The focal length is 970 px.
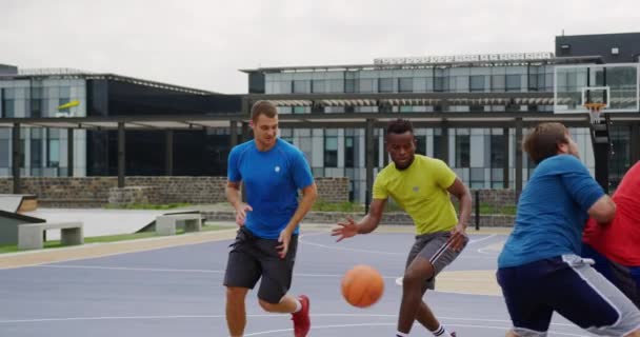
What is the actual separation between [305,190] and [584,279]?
3.02 metres

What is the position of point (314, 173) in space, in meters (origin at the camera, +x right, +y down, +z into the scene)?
(-0.44, 0.36, 73.25)

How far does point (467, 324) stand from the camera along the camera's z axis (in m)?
10.0

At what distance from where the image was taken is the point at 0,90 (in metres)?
78.7

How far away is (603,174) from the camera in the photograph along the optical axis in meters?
27.2

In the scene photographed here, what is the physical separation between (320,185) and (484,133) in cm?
2900

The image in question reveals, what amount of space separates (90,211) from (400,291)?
2694cm

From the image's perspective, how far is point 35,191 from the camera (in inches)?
1850

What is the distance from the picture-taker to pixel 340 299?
12445 mm

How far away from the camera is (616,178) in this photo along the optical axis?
213 ft

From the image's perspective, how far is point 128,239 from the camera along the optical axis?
24.6 m

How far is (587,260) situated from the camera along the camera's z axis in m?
5.23

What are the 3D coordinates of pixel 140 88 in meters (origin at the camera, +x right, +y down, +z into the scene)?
(-14.49, -6.42, 78.50)

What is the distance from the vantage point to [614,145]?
68.1 m

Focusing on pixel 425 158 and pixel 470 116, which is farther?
pixel 470 116

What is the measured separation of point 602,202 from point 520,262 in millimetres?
554

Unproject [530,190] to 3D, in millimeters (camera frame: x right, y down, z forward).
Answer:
(1166, 120, 5398)

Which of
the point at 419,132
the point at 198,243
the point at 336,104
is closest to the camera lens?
the point at 198,243

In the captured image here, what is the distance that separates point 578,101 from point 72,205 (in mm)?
24412

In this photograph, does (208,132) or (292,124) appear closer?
(292,124)

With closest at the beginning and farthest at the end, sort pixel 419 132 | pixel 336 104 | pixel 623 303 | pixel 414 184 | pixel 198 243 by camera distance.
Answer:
pixel 623 303, pixel 414 184, pixel 198 243, pixel 336 104, pixel 419 132

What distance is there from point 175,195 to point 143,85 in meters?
34.5

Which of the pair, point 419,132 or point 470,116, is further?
point 419,132
